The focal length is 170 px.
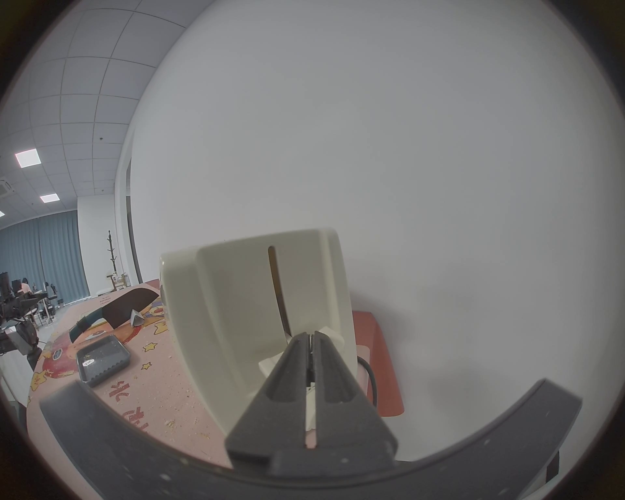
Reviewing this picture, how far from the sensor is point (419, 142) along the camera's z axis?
199 millimetres

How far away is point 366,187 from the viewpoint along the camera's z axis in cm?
25.1

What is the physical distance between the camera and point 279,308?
0.094m

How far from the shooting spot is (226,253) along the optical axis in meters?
0.072

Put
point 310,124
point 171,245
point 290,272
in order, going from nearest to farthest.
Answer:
point 290,272 → point 310,124 → point 171,245

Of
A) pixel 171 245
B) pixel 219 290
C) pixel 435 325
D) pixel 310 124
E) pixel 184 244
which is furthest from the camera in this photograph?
pixel 171 245

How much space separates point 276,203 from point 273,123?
0.176 meters

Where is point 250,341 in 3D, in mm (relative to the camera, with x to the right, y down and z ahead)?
(-31, 47, 77)

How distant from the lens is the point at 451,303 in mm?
221

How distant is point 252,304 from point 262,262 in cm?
2.2

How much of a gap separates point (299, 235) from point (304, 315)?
51mm

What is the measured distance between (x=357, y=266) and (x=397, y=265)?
67 mm

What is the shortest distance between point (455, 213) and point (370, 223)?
13.2cm

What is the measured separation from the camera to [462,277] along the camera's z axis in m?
0.207

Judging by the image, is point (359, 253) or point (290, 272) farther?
point (359, 253)

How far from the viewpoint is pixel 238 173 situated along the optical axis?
1.210 ft

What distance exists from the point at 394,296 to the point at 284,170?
0.310 m

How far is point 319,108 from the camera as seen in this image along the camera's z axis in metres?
0.256

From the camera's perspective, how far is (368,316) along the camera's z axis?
280mm

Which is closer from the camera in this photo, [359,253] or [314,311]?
[314,311]

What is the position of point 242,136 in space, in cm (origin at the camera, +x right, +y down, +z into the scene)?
(-16.9, -27.5, 34.6)

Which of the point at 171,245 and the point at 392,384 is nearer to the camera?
the point at 392,384

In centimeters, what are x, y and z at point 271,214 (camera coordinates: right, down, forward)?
(-8.4, -7.3, 34.3)
